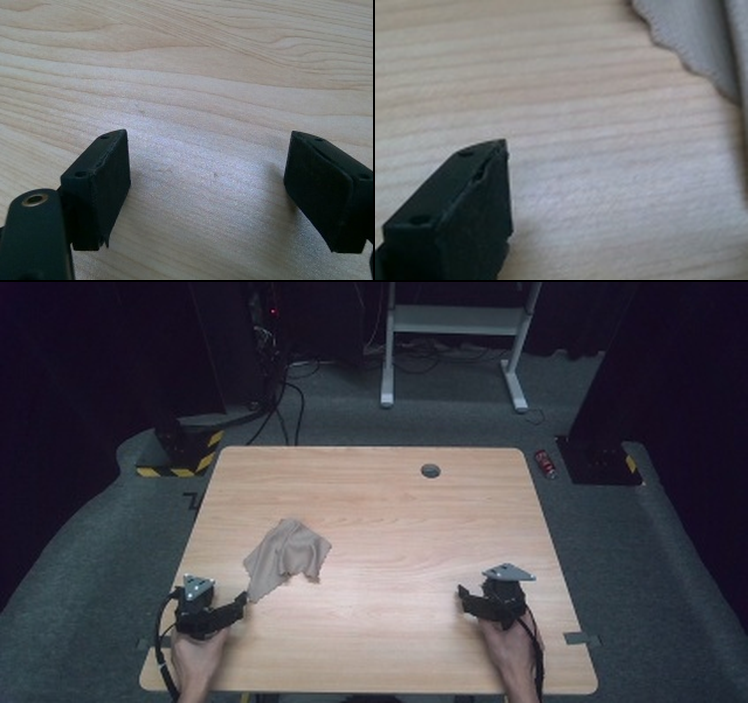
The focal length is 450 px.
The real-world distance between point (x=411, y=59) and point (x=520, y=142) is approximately 4.6cm.
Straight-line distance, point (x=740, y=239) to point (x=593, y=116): 5.1cm.
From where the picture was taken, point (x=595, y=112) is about 12.9cm away.
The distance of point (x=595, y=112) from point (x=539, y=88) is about 1.9cm.
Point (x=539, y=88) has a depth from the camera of 13.5cm.
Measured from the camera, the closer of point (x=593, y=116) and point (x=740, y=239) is point (x=740, y=239).
